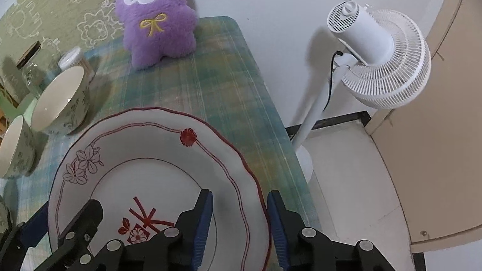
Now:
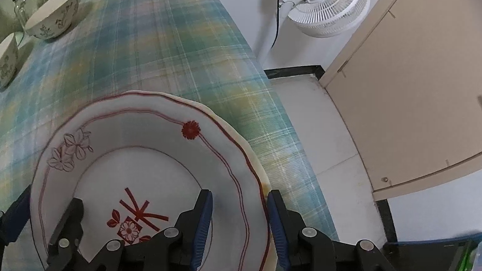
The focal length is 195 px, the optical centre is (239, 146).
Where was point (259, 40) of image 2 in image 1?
[305, 96]
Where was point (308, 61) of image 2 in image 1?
[354, 110]
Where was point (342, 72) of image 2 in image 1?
[389, 120]
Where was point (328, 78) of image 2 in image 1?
[374, 125]
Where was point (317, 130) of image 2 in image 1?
[361, 185]
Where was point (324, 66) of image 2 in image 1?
[371, 113]
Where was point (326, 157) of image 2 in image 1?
[368, 213]
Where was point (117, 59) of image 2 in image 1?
hidden
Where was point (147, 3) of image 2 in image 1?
[176, 99]
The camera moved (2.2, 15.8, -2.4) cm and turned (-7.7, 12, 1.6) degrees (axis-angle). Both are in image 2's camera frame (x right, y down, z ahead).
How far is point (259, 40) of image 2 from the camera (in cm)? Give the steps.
Match in image 1: (305, 96)
Lens distortion: too large to triangulate
Depth ~ 79.0 cm
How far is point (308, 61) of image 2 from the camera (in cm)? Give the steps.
Match in image 1: (354, 110)
Lens distortion: too large to triangulate
Depth ~ 108.5 cm
